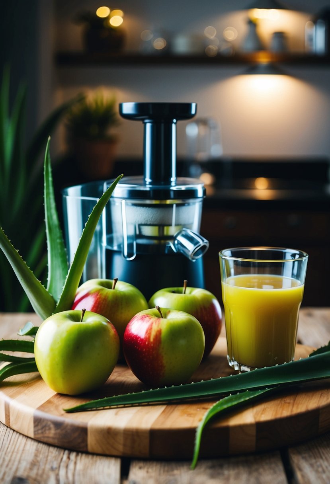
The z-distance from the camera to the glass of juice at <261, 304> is 87cm.
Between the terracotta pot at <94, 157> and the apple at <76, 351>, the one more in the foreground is the apple.
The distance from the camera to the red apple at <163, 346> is 80cm.
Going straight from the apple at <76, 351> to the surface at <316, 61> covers 176cm.
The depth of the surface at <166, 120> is 96cm.
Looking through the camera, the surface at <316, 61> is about 236cm away.
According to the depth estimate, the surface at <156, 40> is 238cm from the camera.
